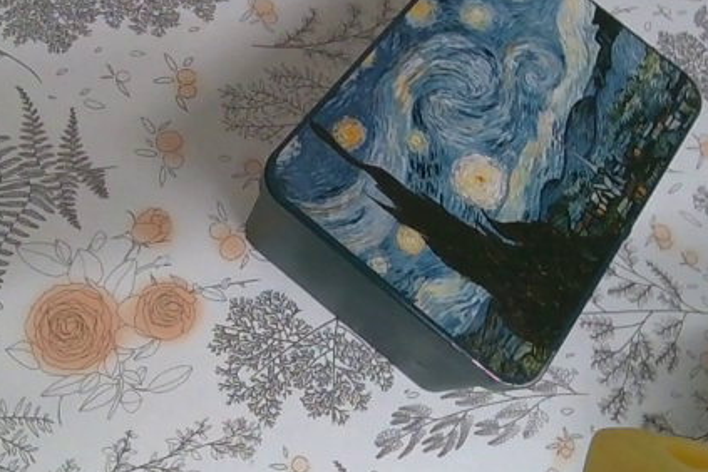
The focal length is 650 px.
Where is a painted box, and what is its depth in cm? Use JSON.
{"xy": [452, 201], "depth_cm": 25.0}
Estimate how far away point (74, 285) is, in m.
0.29
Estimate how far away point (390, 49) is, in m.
0.27
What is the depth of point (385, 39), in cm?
26.8
